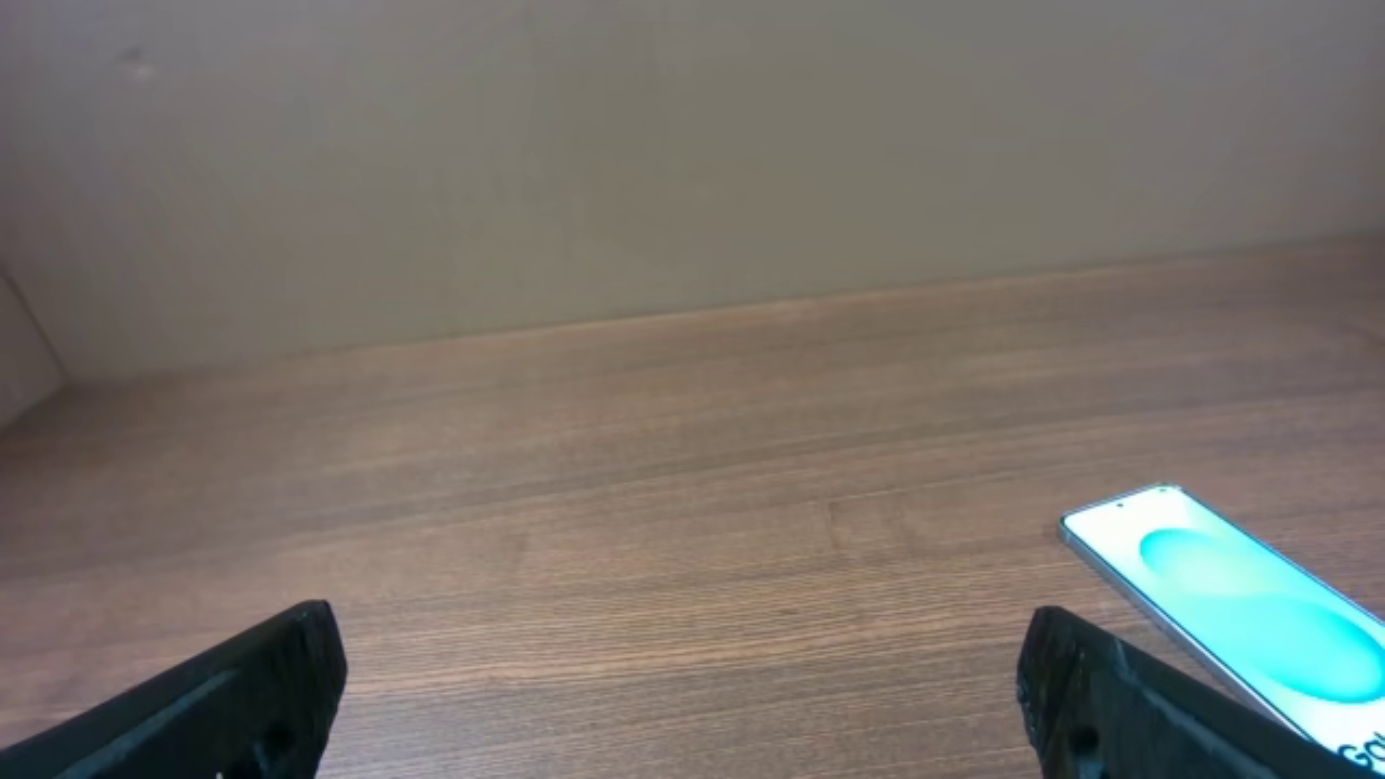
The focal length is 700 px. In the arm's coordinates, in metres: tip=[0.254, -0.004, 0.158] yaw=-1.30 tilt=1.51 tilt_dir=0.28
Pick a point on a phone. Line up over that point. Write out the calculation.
Phone: pixel (1277, 630)
Going straight down, the gripper lands: below the image
Error right in the image ≈ 0.220 m
Error up in the image ≈ 0.131 m
Image right, in the arm's axes = (cos(yaw), sin(yaw)) = (cos(-1.30), sin(-1.30)) = (0.267, -0.964)
Image up, in the arm's axes = (-sin(yaw), cos(yaw)) = (0.964, 0.267)
Move = error right × image right + error up × image up = 0.220 × (0.267, -0.964) + 0.131 × (0.964, 0.267) = (0.185, -0.177) m
Target = tip + move = (0.254, -0.004) + (0.185, -0.177) = (0.439, -0.181) m
Length of the move = √(0.185² + (-0.177)²) = 0.256 m
Lined up before the move (within 0.02 m)? 0.256 ≥ 0.02, so no
